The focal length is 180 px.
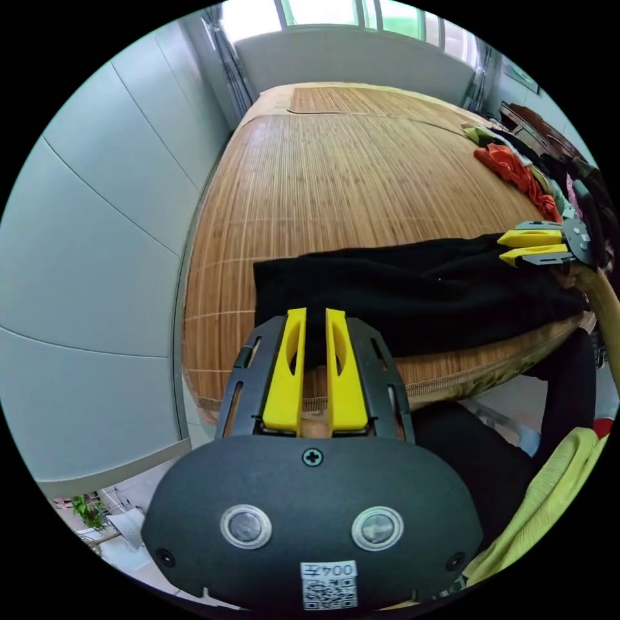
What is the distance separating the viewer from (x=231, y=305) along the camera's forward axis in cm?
21.8

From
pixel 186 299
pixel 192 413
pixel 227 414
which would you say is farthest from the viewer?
pixel 192 413

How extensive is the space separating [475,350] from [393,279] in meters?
0.16

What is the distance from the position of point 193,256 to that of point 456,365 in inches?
16.73

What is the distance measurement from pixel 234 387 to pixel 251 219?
0.26m

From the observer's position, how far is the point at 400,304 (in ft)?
0.67

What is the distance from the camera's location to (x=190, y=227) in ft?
3.29

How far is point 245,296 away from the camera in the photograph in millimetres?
222

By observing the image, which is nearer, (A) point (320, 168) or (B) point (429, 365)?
(B) point (429, 365)

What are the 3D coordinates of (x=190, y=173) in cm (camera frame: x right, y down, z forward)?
(-88.3, -103.7, 90.5)

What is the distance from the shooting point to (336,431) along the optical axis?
0.200 ft

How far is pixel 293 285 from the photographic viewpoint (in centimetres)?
22.3

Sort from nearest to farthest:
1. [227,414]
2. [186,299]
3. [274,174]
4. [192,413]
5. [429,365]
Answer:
[227,414]
[429,365]
[186,299]
[274,174]
[192,413]

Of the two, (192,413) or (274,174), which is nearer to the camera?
(274,174)

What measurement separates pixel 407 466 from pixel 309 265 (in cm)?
21.9

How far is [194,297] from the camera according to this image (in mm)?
231

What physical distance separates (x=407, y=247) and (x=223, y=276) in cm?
26.4

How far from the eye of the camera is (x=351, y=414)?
64mm

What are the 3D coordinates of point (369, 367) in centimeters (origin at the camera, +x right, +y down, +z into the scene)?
(2.7, 2.4, 8.2)

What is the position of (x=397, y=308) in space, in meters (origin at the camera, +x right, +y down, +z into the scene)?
(0.100, -0.009, 0.201)

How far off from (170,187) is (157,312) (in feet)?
2.54

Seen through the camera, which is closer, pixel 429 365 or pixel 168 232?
pixel 429 365

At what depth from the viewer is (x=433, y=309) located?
0.20 meters
